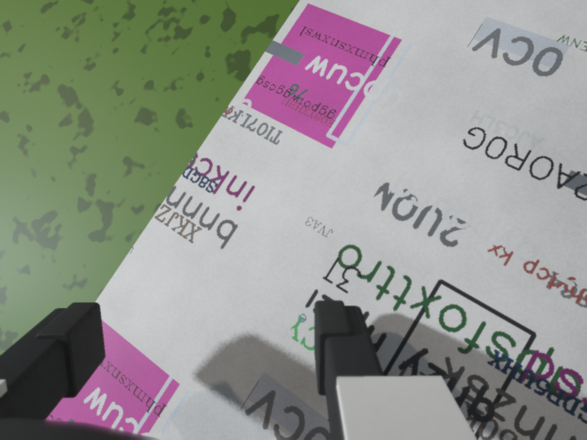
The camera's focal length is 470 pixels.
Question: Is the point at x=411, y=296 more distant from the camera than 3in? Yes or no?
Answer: yes

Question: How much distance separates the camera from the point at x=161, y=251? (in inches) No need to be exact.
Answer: 7in

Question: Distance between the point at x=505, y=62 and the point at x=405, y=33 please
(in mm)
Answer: 38mm

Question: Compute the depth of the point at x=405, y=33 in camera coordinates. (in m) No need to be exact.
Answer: 0.18m

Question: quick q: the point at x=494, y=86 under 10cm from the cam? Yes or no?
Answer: no

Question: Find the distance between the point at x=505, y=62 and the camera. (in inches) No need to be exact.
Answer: 7in

